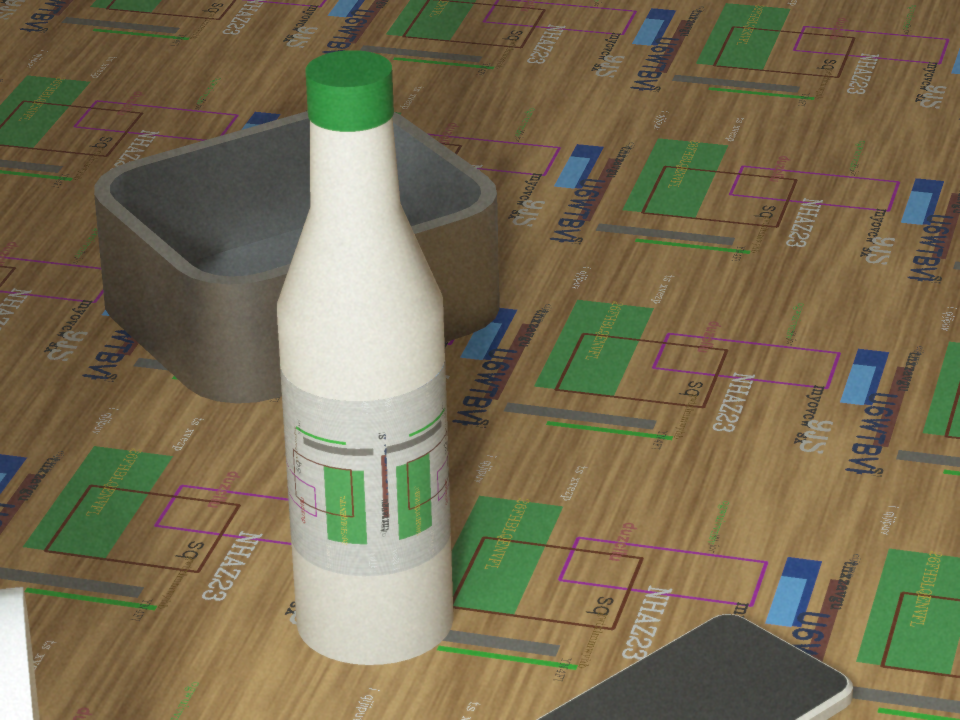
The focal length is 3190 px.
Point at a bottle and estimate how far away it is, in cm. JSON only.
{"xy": [363, 388], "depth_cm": 113.1}
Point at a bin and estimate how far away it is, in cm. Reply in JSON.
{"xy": [258, 229], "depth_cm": 147.5}
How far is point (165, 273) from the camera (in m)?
1.353
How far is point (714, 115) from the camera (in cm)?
158.8
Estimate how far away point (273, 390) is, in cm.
135.8
